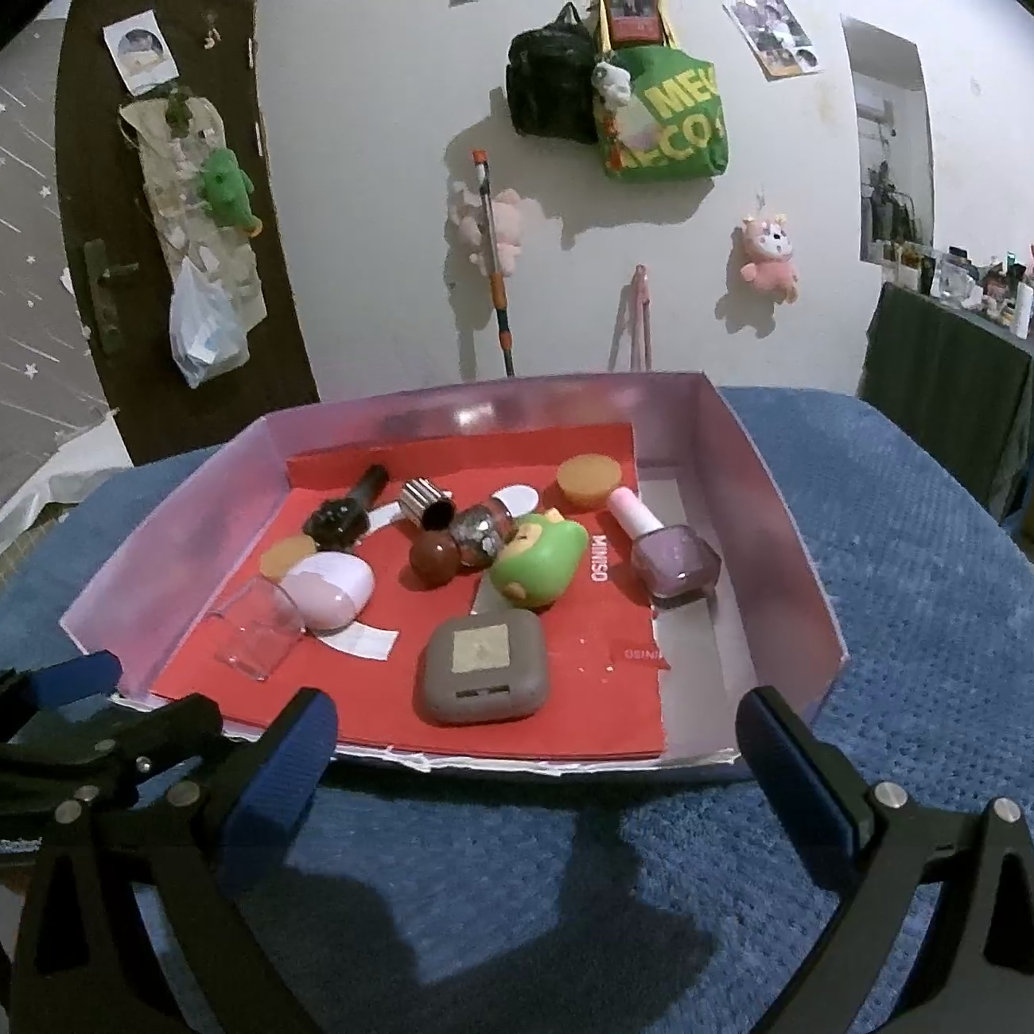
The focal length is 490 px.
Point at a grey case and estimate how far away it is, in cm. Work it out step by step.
Position in the image: (483, 662)
Endpoints: (422, 674), (546, 660)
Span in the image = sqrt((546 - 422)**2 + (674 - 660)**2) = 125 px
True span ~ 4.8 cm
Depth = focal length * true span / span in the image = 490 * 4.8 / 125 = 18.8 cm
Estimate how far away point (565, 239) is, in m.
1.132
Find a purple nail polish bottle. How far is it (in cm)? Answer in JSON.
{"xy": [673, 561], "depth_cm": 21.4}
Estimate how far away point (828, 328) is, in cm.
117.5
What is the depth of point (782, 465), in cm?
30.9
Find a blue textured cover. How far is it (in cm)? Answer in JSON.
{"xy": [438, 903], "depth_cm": 12.7}
